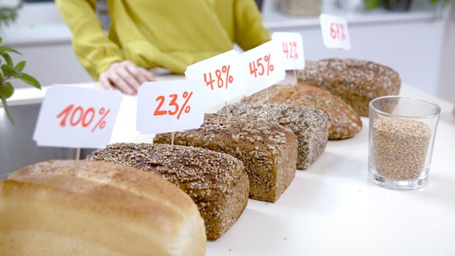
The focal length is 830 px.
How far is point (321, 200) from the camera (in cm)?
112.2
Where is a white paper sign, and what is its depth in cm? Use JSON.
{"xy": [77, 117], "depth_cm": 96.7}
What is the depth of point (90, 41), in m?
1.639
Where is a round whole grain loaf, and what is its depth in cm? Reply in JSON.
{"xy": [316, 100], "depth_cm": 134.1}
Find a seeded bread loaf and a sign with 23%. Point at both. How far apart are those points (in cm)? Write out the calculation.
Seeded bread loaf: pixel (191, 177), depth ≈ 103.0 cm
Sign with 23%: pixel (170, 106), depth ≈ 107.1 cm
Difference across the image ≈ 9.4 cm
Depth difference = 107.1 - 103.0 = 4.1 cm
Distance = √(difference across the image² + depth difference²) = √(9.4² + 4.1²) = 10.3 cm
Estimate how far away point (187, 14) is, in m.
1.649
